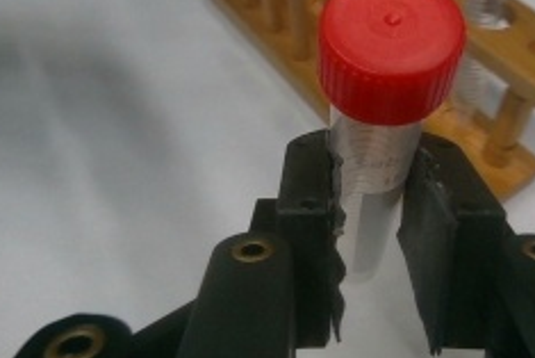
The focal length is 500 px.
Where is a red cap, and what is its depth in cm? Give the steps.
Position in the image: (392, 23)
Endpoints: (319, 49), (461, 49)
Size in the image = 461 − 319 = 142 px
Actual size ≈ 1.8 cm
Depth = focal length × actual size ÷ size in the image = 500 × 1.8 ÷ 142 = 6.3 cm
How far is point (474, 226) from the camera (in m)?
0.073
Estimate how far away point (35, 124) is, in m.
0.285
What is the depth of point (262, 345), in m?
0.053
